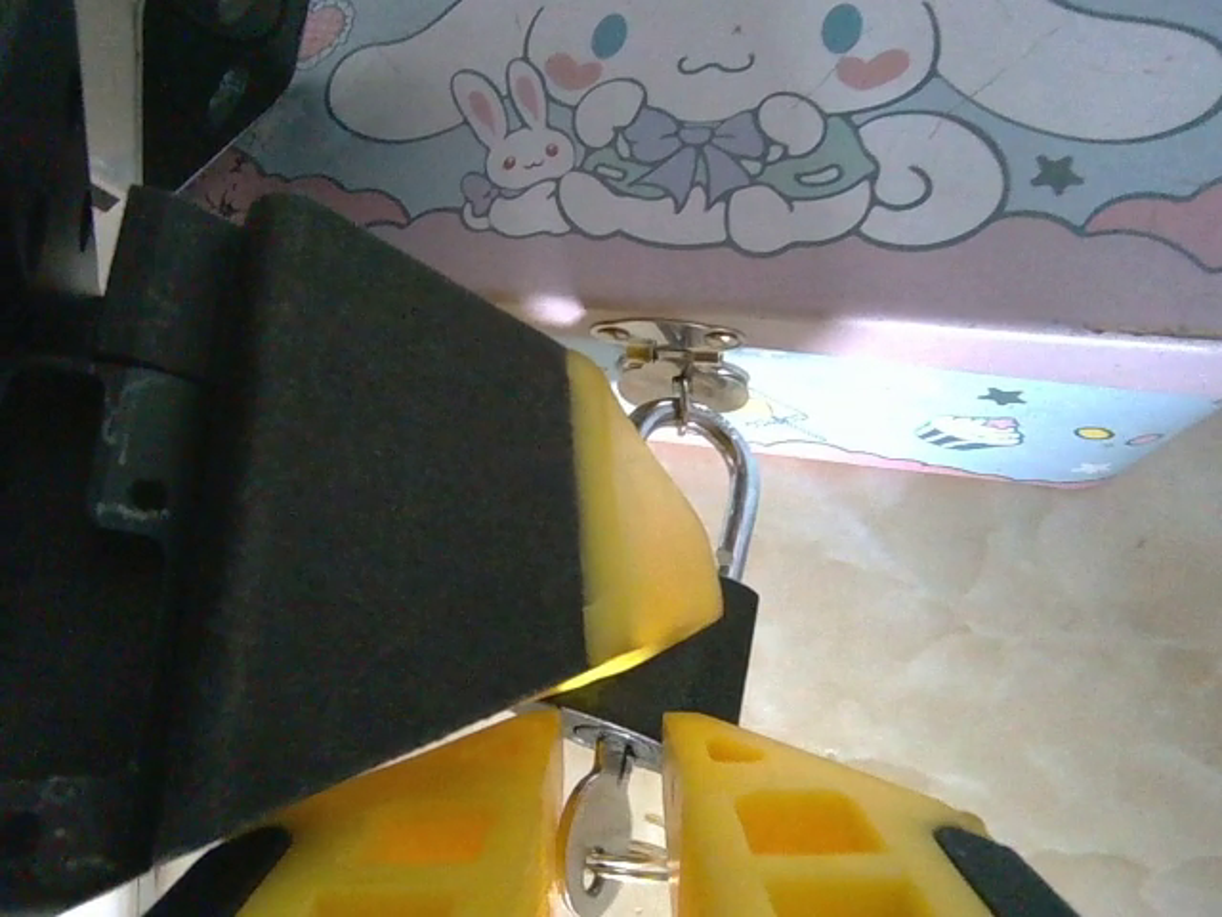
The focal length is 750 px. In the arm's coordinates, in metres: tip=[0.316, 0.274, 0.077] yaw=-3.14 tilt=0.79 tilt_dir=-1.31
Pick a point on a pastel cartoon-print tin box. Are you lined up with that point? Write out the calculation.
Pastel cartoon-print tin box: pixel (948, 205)
Spot straight below the gripper: (616, 750)
Offset right in the picture ≈ 0.046 m
Offset up in the picture ≈ 0.066 m
Picture right, in the arm's axes = (cos(yaw), sin(yaw)) = (cos(-3.14), sin(-3.14)) = (-1.000, -0.002)
Picture up, in the arm's axes = (-sin(yaw), cos(yaw)) = (0.002, -1.000)
Move = offset right × picture right + offset up × picture up = 0.046 × (-1.000, -0.002) + 0.066 × (0.002, -1.000) = (-0.046, -0.066) m
Target = tip + move = (0.316, 0.274) + (-0.046, -0.066) = (0.270, 0.208) m
Distance to move = √((-0.046)² + (-0.066)²) = 0.080 m
Lined up (within 0.02 m)? 0.080 ≥ 0.02, so no
